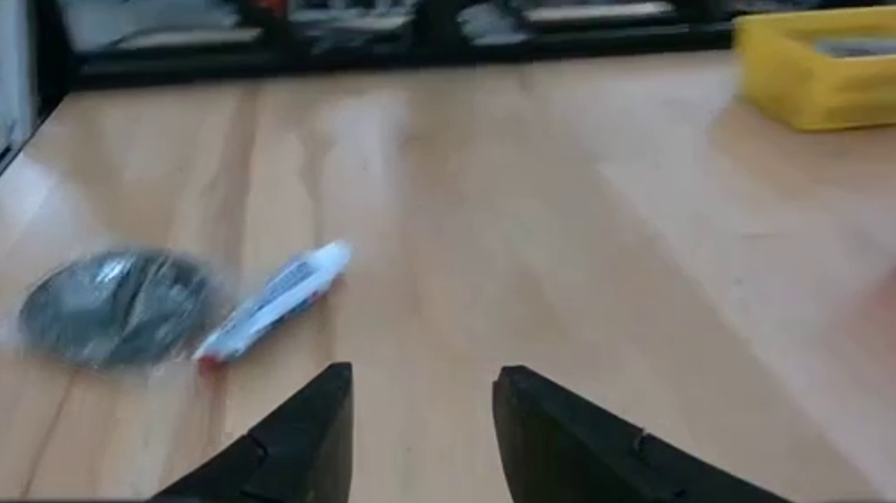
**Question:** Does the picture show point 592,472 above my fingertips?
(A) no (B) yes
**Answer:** (A) no

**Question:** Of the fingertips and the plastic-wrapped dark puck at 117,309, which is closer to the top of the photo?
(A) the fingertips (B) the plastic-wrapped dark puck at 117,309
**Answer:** (B) the plastic-wrapped dark puck at 117,309

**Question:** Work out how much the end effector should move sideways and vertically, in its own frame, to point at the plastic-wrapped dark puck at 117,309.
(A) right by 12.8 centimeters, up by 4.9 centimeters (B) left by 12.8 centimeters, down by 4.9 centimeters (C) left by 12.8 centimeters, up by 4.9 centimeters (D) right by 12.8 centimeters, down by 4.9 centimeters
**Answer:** (B) left by 12.8 centimeters, down by 4.9 centimeters

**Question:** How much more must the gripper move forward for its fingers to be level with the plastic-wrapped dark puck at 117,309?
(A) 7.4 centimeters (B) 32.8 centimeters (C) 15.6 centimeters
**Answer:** (C) 15.6 centimeters

